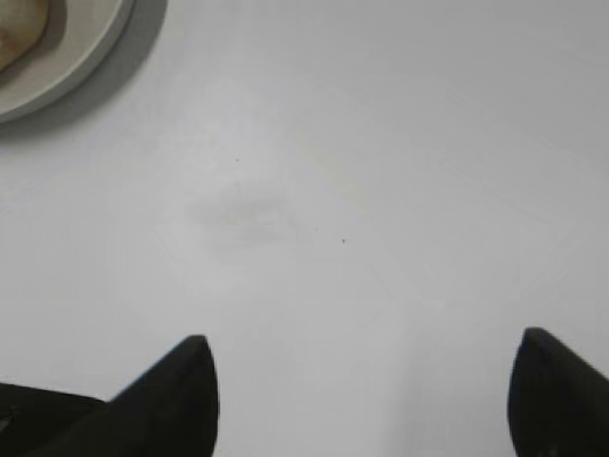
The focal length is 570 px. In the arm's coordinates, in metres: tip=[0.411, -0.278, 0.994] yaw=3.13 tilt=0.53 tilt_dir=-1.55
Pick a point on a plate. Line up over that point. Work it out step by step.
Plate: pixel (77, 60)
Spot straight below the gripper: (366, 343)
Error right in the picture ≈ -0.150 m
Error up in the picture ≈ 0.149 m
Picture right, in the arm's axes = (cos(yaw), sin(yaw)) = (cos(3.13), sin(3.13)) = (-1.000, 0.012)
Picture up, in the arm's axes = (-sin(yaw), cos(yaw)) = (-0.012, -1.000)
Move = error right · picture right + error up · picture up = -0.150 · (-1.000, 0.012) + 0.149 · (-0.012, -1.000) = (0.148, -0.151) m
Target = tip + move = (0.411, -0.278) + (0.148, -0.151) = (0.559, -0.429) m
Distance to move = √(0.148² + (-0.151)²) = 0.211 m
Lined up before the move (within 0.02 m)? 0.211 ≥ 0.02, so no
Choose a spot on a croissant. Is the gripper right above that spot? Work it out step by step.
Croissant: pixel (13, 31)
Spot straight below the gripper: (366, 343)
Error right in the picture ≈ -0.192 m
Error up in the picture ≈ 0.172 m
Picture right, in the arm's axes = (cos(yaw), sin(yaw)) = (cos(3.13), sin(3.13)) = (-1.000, 0.012)
Picture up, in the arm's axes = (-sin(yaw), cos(yaw)) = (-0.012, -1.000)
Move = error right · picture right + error up · picture up = -0.192 · (-1.000, 0.012) + 0.172 · (-0.012, -1.000) = (0.190, -0.174) m
Target = tip + move = (0.411, -0.278) + (0.190, -0.174) = (0.601, -0.452) m
Distance to move = √(0.190² + (-0.174)²) = 0.258 m
Lined up (within 0.02 m)? 0.258 ≥ 0.02, so no
